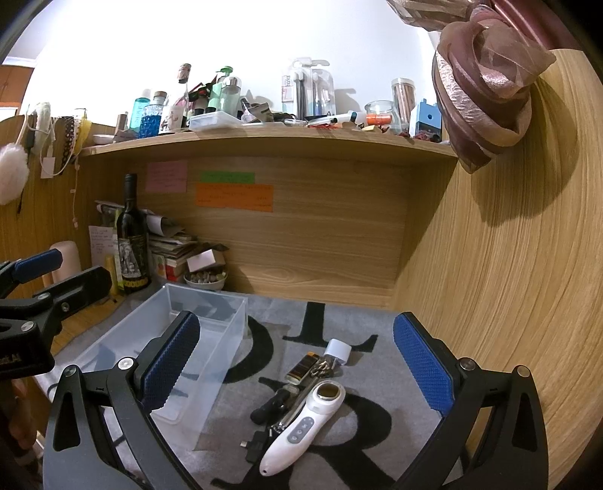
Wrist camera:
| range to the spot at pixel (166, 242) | 48.3 centimeters. |
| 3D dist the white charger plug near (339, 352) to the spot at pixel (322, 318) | 14.5 centimeters. |
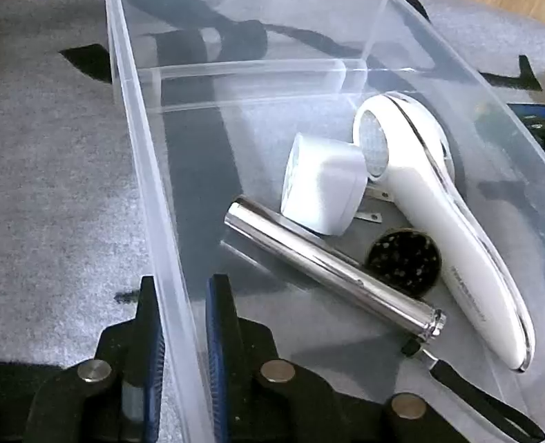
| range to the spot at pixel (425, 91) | 21.2 centimeters. |
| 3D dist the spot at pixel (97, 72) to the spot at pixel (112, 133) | 5.4 centimeters. |
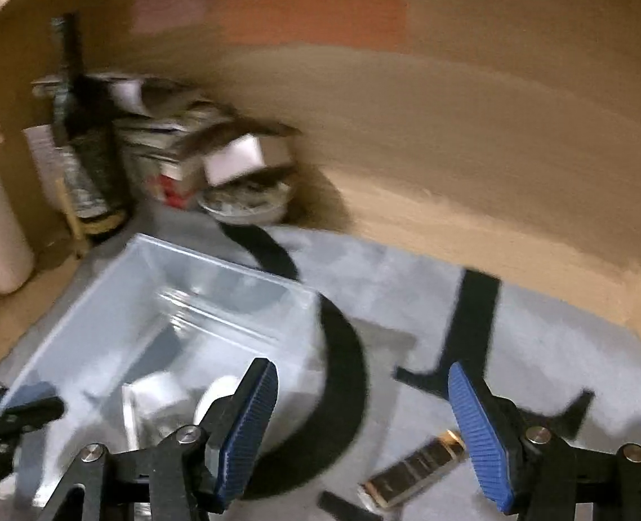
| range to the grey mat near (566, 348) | 24.8 centimeters. |
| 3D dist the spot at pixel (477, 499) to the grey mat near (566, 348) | 16.3 centimeters. |
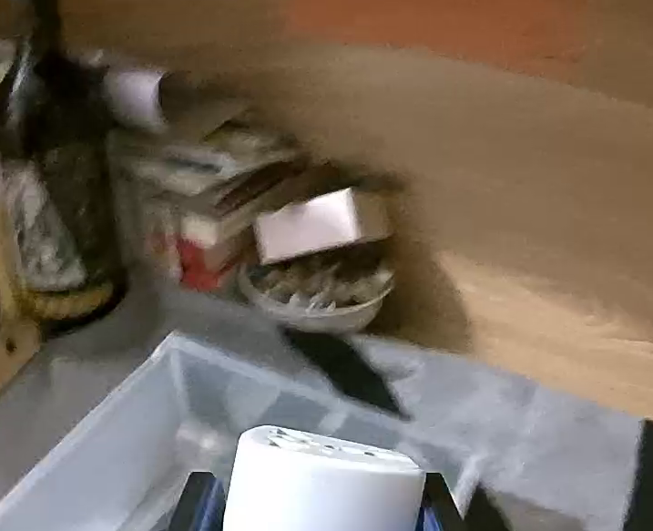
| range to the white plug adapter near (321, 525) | 9.2 centimeters. |
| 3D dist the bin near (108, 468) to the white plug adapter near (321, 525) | 19.0 centimeters. |
